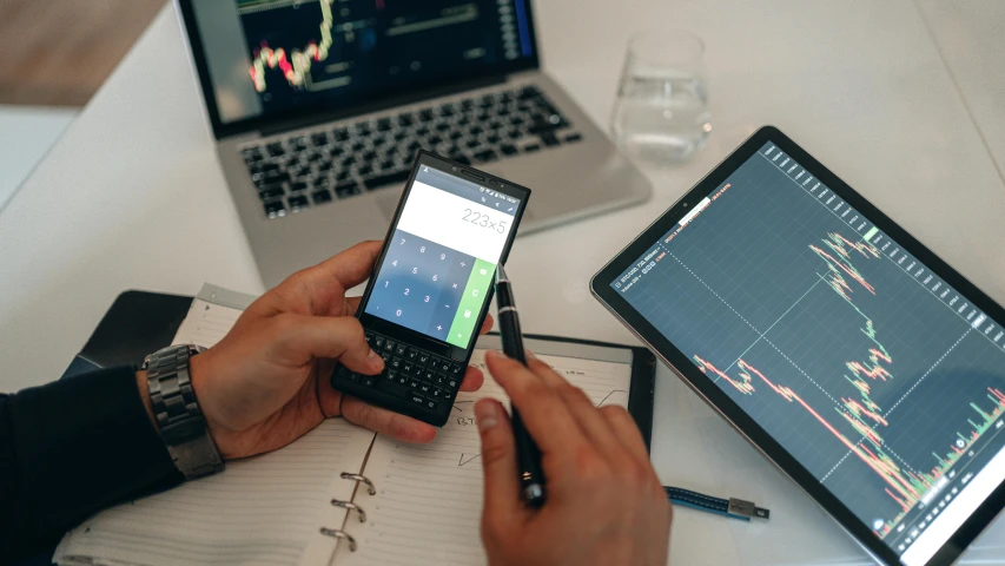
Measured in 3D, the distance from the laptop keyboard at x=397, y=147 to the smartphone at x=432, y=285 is 18.6 centimetres.
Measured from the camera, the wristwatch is 61.2 centimetres away.
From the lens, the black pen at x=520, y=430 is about 56.7 centimetres away.
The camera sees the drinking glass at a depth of 82.7 centimetres.
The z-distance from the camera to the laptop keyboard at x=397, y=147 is 80.6 centimetres.
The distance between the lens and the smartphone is 65.4 centimetres.
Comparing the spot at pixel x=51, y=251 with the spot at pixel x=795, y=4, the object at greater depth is the spot at pixel x=795, y=4.
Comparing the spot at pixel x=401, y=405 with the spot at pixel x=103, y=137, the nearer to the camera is the spot at pixel x=401, y=405.
